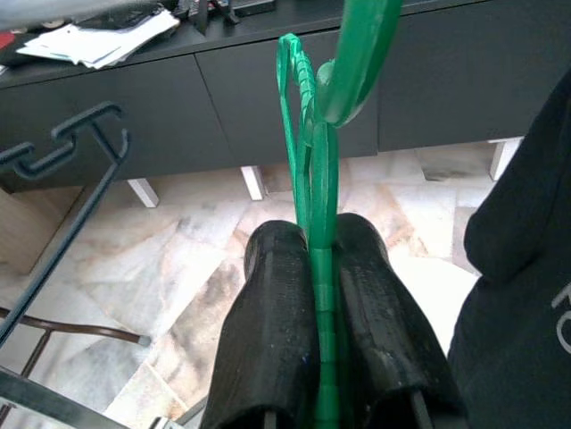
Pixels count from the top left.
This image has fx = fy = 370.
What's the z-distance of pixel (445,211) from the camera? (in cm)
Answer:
104.7
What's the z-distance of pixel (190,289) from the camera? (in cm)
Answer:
102.3
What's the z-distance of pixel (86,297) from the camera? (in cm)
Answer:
106.7
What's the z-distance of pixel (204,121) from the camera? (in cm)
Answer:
86.8
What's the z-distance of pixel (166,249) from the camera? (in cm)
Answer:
114.4
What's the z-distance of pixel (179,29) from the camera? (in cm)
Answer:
81.0
